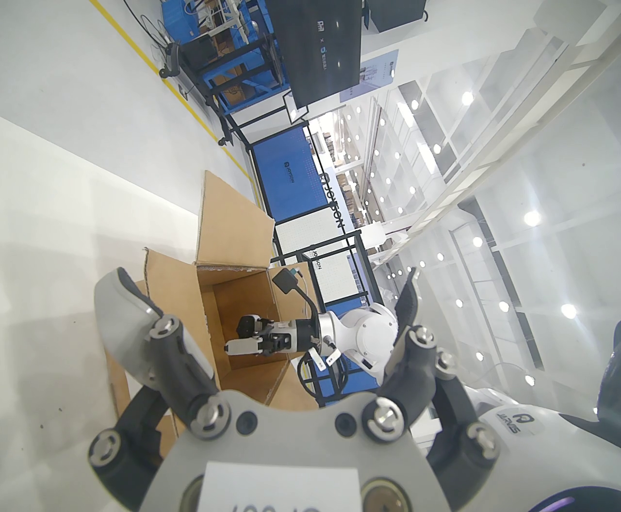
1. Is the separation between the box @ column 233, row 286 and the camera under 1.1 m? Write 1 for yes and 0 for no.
1
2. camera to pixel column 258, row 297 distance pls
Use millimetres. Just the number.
528
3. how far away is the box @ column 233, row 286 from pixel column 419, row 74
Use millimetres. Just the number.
4621
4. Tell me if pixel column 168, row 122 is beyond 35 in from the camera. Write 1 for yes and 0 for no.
1
